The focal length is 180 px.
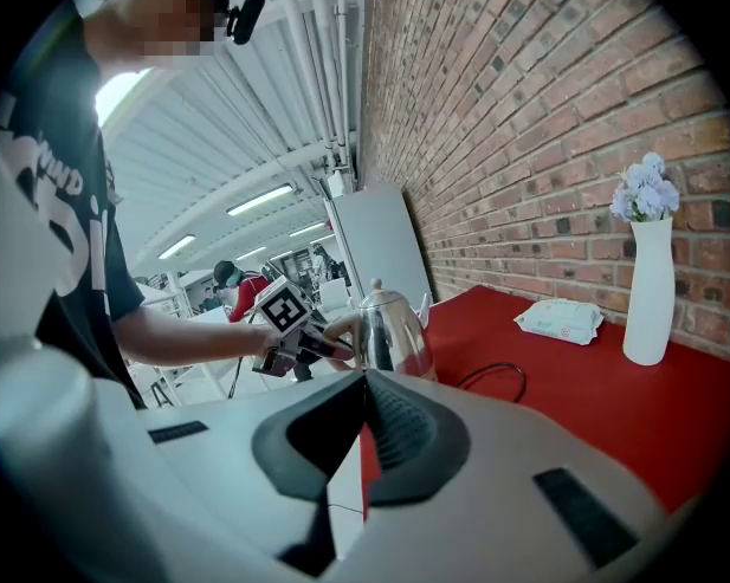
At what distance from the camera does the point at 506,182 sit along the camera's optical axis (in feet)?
1.375

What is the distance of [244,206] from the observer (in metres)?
2.435

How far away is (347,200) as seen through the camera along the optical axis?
1.173 metres

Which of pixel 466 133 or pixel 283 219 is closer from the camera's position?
pixel 466 133

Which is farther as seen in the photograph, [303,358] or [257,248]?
[257,248]

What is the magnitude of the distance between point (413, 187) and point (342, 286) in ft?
6.092

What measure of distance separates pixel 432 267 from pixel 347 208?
2.514ft

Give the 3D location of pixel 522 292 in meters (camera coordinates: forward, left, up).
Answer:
(0.517, -0.561, -0.009)

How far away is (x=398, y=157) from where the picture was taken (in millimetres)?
1105

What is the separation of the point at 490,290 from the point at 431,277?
0.715 metres

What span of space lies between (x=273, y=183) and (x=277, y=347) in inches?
136.91

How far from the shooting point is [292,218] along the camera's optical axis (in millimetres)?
3564

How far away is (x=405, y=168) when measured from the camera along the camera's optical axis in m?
1.084

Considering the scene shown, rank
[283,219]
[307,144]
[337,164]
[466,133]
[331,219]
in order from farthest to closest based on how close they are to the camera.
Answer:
[283,219]
[337,164]
[307,144]
[331,219]
[466,133]

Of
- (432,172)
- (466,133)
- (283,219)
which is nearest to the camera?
(466,133)

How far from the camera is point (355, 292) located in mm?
1296

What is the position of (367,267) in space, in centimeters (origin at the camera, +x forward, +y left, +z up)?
(126.0, -1.7, 16.9)

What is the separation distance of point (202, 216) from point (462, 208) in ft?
12.898

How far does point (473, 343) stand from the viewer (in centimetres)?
42.1

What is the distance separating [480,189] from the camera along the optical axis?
1.791ft

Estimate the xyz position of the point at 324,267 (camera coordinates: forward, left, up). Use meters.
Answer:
(3.389, 0.780, 0.457)

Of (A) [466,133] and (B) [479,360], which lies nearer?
(B) [479,360]

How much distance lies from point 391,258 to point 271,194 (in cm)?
244.9
